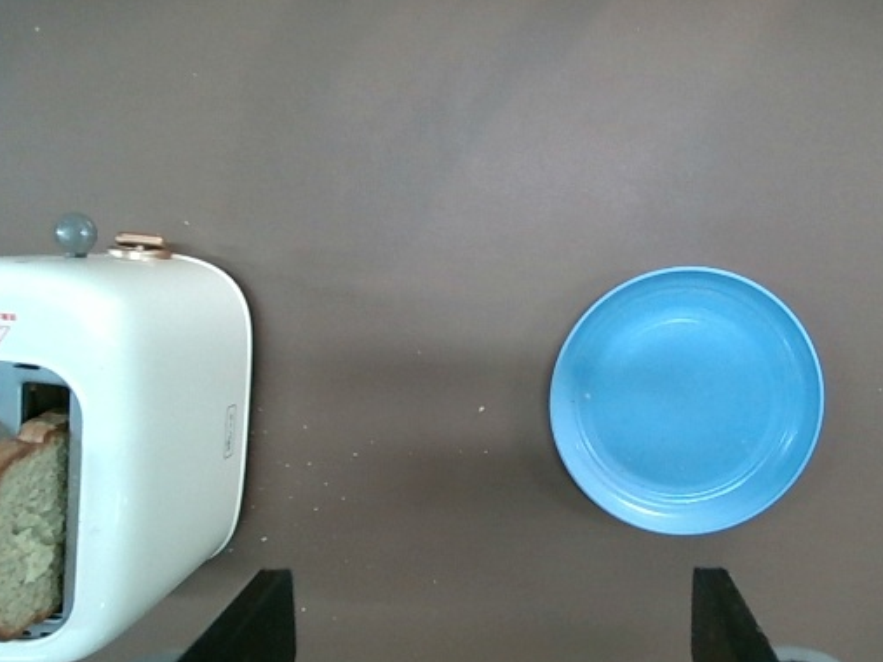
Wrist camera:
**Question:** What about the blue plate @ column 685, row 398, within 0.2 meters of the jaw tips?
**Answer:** No.

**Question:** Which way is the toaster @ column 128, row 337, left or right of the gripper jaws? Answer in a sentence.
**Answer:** In the photo, the toaster @ column 128, row 337 is found to the left of the gripper.

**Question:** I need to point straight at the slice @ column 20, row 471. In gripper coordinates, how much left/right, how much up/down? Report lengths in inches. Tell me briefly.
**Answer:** You'd move 9.7 inches to the left and 0.9 inches down.

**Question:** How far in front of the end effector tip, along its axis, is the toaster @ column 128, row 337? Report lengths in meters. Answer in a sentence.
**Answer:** The approach depth from the fingertips to the toaster @ column 128, row 337 is about 0.193 meters.

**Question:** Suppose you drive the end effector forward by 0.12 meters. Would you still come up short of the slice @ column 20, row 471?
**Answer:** Yes.

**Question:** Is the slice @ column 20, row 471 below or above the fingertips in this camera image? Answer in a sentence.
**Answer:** The slice @ column 20, row 471 appears above the fingertips in the camera image.

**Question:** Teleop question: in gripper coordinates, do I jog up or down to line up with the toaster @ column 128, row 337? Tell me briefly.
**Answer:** Go up.

